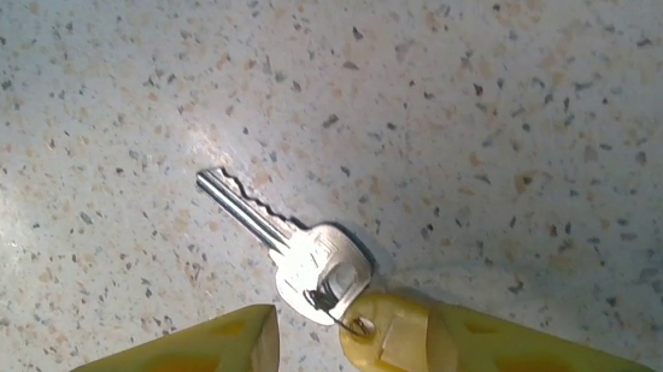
> Give the straight-line distance between the silver key blade at column 221, row 187 and the tool tip. (Unit: inches)
2.1
